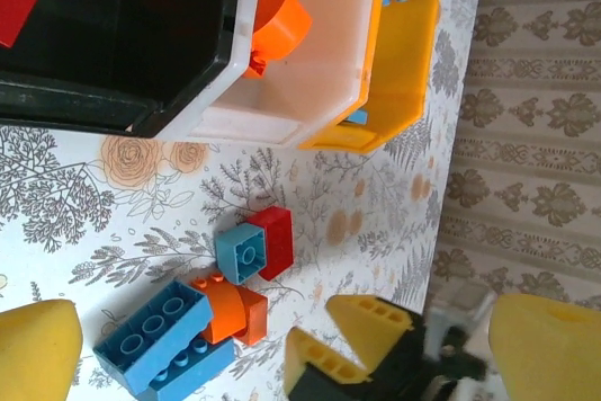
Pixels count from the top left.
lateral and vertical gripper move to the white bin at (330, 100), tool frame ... 3 cm right / 2 cm down.
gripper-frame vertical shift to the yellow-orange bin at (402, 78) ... 3 cm down.
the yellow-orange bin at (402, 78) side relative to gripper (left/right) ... Right.
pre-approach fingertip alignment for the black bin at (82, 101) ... 8 cm left / 1 cm up.
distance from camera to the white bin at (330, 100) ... 29 cm.
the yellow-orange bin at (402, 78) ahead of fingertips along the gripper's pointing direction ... 30 cm.
